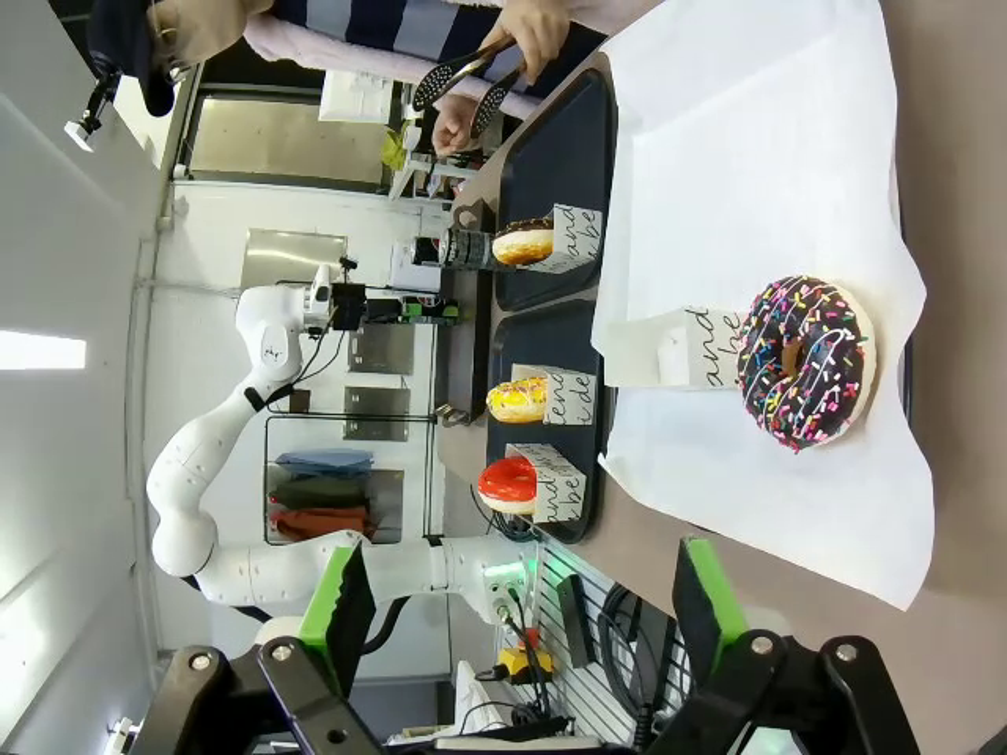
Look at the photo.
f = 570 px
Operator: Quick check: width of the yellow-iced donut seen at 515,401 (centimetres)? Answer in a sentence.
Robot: Measured across, the yellow-iced donut seen at 515,401 comes to 4.1 centimetres.
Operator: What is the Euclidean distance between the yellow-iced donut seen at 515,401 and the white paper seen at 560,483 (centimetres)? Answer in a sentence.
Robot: The white paper seen at 560,483 lies at a distance from the yellow-iced donut seen at 515,401 of about 9.3 centimetres.
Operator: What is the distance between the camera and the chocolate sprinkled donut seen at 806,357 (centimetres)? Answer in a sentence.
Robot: The chocolate sprinkled donut seen at 806,357 lies at roughly 26.5 centimetres from the camera.
